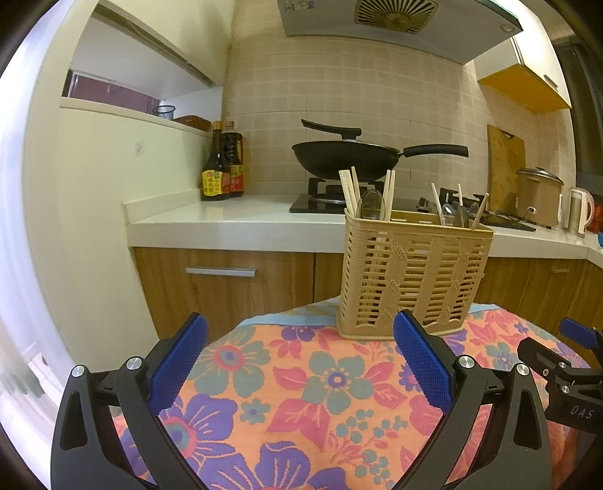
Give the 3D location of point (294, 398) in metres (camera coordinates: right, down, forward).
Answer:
(-0.006, 0.137, 0.183)

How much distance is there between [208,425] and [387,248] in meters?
0.24

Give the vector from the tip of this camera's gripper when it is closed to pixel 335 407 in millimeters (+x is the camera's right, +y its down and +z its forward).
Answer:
(31, 106, 41)

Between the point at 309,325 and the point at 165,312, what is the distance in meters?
0.38

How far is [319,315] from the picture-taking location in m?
0.31

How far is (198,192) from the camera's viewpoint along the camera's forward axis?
0.70 m

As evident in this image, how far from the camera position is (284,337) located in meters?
0.27

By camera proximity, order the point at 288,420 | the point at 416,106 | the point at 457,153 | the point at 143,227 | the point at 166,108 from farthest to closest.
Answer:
the point at 416,106, the point at 166,108, the point at 457,153, the point at 143,227, the point at 288,420

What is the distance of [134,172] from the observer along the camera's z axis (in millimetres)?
404

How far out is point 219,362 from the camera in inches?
8.58

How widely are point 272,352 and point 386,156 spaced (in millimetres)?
513

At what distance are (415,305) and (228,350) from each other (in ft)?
0.72

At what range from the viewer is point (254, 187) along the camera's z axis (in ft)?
3.11

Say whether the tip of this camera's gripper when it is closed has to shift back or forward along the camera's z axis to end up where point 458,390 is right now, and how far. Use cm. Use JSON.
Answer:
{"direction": "back", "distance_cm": 8.2}

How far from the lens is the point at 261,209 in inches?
19.94

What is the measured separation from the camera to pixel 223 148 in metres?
0.74

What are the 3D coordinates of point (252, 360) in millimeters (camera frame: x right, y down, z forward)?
(-52, 119, 225)

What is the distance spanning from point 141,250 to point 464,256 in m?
0.57

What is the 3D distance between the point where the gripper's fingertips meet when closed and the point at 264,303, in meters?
0.33

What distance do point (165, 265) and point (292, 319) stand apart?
1.005 feet

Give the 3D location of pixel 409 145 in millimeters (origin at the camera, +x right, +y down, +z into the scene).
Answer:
(470, -452, 852)

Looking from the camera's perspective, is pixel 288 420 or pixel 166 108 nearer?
pixel 288 420

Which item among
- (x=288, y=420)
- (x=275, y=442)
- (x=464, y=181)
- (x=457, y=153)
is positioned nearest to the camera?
(x=275, y=442)

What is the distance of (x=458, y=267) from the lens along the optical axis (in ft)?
0.73

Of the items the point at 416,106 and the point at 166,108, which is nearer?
the point at 166,108

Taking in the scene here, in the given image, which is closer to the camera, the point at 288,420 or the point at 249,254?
the point at 288,420

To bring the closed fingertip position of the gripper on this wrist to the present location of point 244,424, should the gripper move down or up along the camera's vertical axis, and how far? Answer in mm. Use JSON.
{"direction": "down", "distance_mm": 112}
